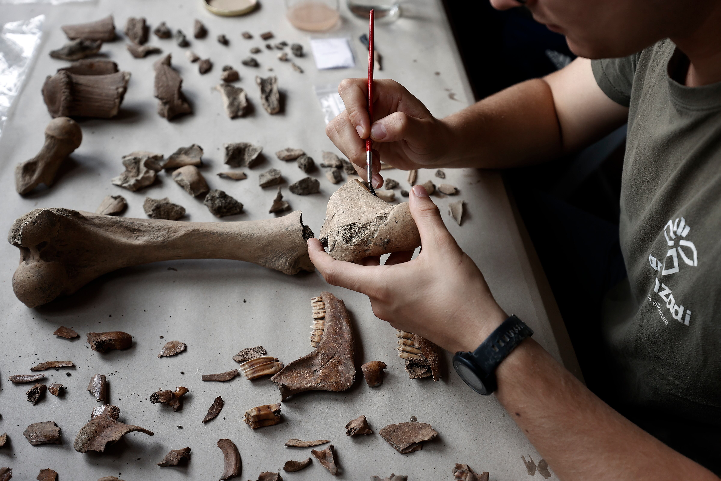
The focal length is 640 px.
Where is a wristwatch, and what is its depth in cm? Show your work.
Location: (490, 355)
Edge pixels: (465, 382), (522, 321)
Span in the image = sqrt((522 - 465)^2 + (382 - 321)^2) = 83 px
Real span: about 6.4 cm
Distance from the camera = focal length * real span / span in the image = 640 * 6.4 / 83 = 49.3 cm
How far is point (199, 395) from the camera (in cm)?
55.0
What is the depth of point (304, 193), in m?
0.707
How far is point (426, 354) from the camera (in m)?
0.573
